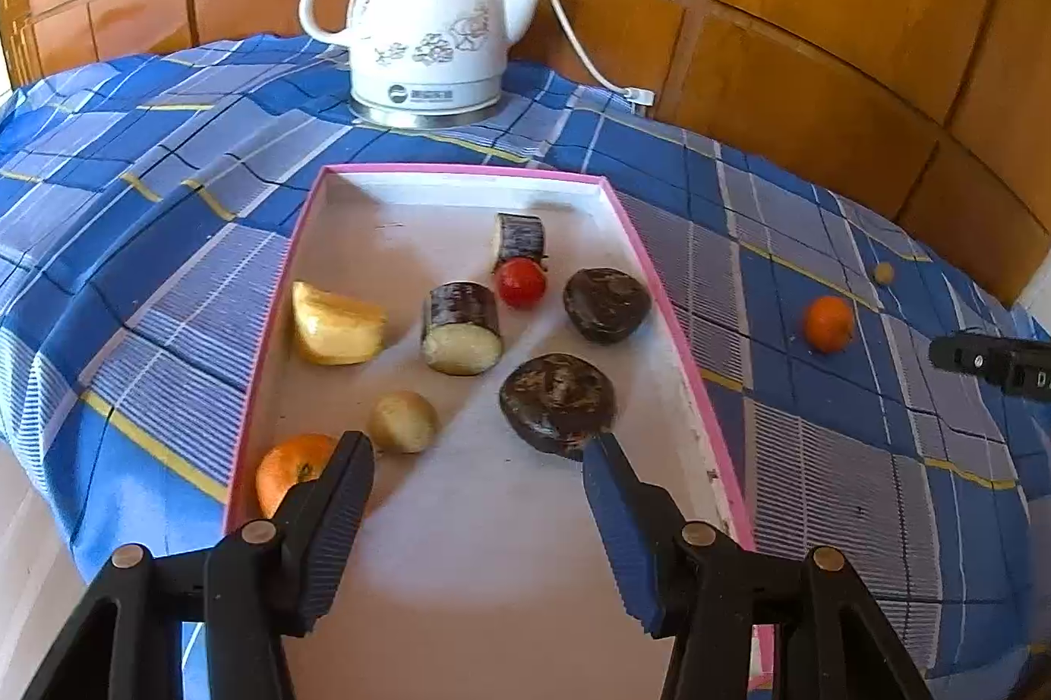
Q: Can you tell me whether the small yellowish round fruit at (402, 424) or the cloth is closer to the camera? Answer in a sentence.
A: I'd say the small yellowish round fruit.
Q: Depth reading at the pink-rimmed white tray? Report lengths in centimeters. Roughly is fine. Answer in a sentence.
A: Its depth is about 14 centimetres.
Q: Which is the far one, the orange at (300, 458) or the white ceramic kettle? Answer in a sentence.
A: The white ceramic kettle sits farther back.
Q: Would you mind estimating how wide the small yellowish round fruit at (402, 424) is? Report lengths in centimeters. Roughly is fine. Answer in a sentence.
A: I'd estimate 3 centimetres.
